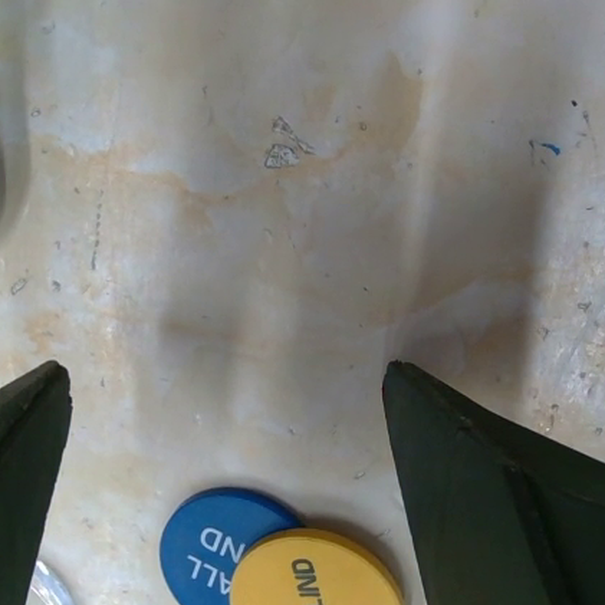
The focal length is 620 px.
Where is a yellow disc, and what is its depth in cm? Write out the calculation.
Pixel: (312, 582)
Edges: (233, 579), (393, 579)
Size in pixels = 393 - 233 = 160 px
True size ~ 4.3 cm
Depth = focal length * true size / size in pixels = 620 * 4.3 / 160 = 16.7 cm
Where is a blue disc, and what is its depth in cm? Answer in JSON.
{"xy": [227, 518], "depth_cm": 17.3}
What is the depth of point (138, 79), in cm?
15.5
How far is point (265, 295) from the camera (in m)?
0.16
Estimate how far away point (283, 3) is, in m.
0.14
